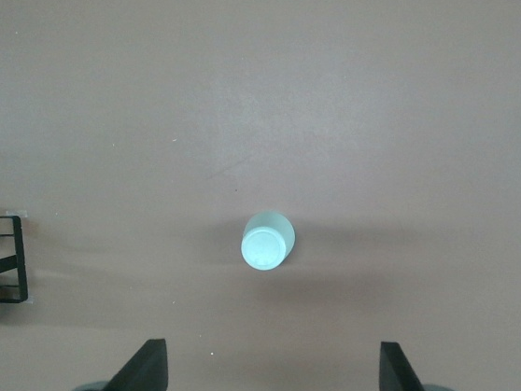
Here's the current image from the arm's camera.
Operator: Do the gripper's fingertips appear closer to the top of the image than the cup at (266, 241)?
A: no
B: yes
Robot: A: no
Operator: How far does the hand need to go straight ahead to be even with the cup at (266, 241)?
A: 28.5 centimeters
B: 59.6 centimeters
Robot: A: 28.5 centimeters
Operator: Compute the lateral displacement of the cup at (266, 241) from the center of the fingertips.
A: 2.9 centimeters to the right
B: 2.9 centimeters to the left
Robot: B: 2.9 centimeters to the left
